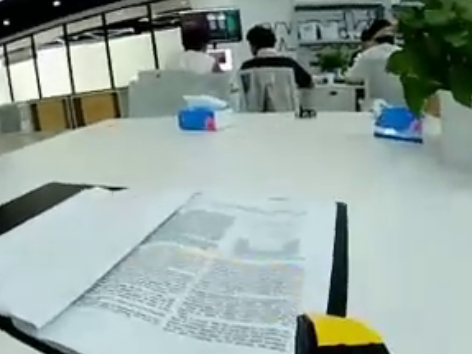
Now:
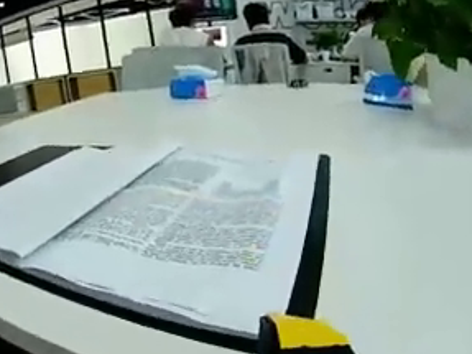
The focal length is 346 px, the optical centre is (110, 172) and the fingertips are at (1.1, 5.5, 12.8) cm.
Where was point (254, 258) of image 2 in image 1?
[280, 337]
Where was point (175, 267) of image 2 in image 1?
[199, 346]
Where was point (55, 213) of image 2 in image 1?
[69, 272]
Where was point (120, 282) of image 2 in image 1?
out of view
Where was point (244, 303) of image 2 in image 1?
out of view
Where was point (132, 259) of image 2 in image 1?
[154, 334]
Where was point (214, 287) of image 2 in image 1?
out of view
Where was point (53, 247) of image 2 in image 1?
[71, 317]
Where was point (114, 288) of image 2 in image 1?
out of view
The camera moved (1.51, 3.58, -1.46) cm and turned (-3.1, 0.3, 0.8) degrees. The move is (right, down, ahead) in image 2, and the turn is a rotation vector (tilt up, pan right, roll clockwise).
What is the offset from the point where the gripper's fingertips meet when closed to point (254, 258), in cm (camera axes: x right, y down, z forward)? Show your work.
Same point in image 1: (280, 337)
Lens distortion: too large to triangulate
Estimated depth ≈ 20.0 cm
Right of the camera ≈ 9.1 cm
Down from the camera ≈ 5.4 cm
Offset = (right, down, depth) − fingertips = (9.1, 5.4, 20.0) − (1.1, 5.5, 12.8) = (8.0, -0.1, 7.2) cm
Is that point where the fingertips would close? no
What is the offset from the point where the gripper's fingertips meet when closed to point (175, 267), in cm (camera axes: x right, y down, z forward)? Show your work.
Same point in image 1: (199, 346)
Lens distortion: too large to triangulate
Estimated depth ≈ 20.9 cm
Right of the camera ≈ 4.1 cm
Down from the camera ≈ 6.0 cm
Offset = (right, down, depth) − fingertips = (4.1, 6.0, 20.9) − (1.1, 5.5, 12.8) = (3.0, 0.5, 8.1) cm
Is that point where the fingertips would close? no
